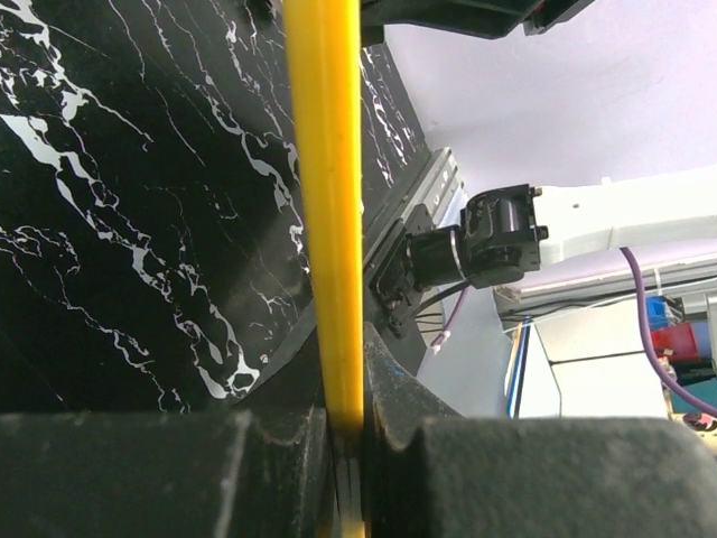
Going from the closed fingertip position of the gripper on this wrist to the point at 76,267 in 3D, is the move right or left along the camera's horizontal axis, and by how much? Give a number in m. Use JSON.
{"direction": "left", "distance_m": 0.131}

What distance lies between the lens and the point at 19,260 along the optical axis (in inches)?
8.19

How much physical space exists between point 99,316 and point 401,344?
320mm

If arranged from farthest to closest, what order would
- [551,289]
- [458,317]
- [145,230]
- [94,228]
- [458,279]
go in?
[551,289] > [458,317] > [458,279] > [145,230] > [94,228]

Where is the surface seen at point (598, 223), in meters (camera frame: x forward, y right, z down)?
(0.435, 0.216, -0.041)

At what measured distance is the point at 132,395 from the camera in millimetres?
239

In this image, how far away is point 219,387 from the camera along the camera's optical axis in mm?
287

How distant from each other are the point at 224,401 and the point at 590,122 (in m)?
0.635

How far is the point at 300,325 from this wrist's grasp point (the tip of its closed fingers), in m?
0.222

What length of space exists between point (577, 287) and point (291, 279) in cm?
59.9

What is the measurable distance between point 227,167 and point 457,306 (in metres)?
0.361

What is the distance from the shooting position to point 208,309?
29.3 centimetres

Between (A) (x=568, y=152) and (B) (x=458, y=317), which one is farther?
(A) (x=568, y=152)

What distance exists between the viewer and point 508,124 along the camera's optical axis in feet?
2.363

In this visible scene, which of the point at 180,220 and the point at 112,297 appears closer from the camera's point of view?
the point at 112,297

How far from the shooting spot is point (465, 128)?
0.744 m

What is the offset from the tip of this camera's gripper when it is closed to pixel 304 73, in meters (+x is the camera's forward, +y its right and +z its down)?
(-0.105, -0.001, -0.037)

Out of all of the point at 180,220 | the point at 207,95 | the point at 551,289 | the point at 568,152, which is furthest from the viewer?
the point at 551,289

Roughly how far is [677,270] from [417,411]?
0.805 meters

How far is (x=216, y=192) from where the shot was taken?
321 millimetres

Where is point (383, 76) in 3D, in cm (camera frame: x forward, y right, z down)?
(61.9, 3.2, -24.5)

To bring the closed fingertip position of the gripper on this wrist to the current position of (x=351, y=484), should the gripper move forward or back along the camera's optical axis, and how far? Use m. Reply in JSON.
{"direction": "back", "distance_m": 0.055}

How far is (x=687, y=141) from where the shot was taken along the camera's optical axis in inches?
25.93

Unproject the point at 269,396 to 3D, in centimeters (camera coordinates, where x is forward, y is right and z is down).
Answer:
(8.7, -1.6, 2.3)

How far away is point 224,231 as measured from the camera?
1.046ft

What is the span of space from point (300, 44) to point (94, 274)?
9.09 inches
